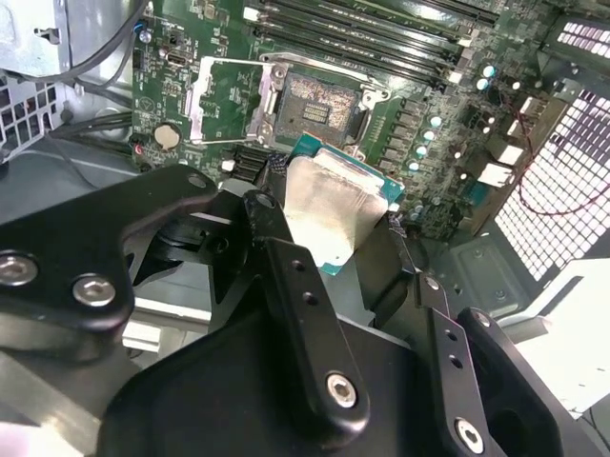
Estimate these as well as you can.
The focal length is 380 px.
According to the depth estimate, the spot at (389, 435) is 7 cm from the camera.
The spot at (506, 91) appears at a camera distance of 29 cm.
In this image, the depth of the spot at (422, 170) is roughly 33 cm.
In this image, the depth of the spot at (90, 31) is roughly 28 cm.
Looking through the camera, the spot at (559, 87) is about 26 cm away.
